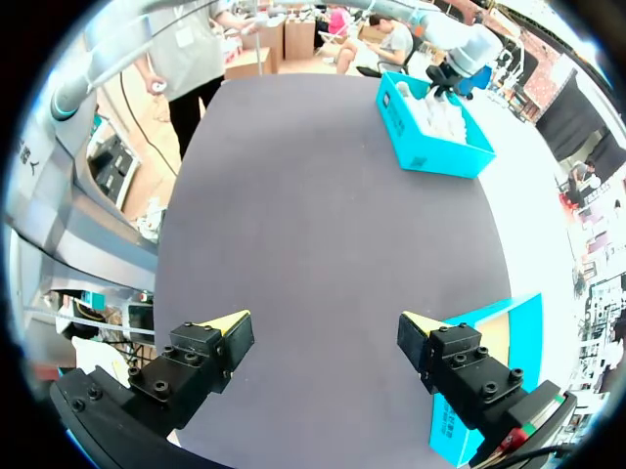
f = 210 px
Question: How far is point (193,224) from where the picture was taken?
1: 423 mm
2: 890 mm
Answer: 1

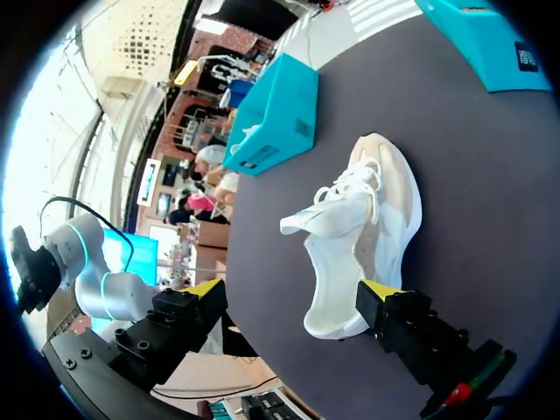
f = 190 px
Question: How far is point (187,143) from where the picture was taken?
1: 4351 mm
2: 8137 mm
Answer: 1

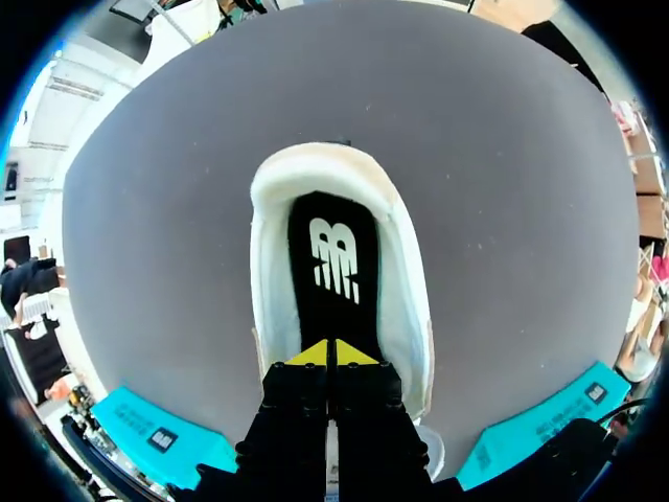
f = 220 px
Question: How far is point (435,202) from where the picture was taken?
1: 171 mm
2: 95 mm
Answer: 1

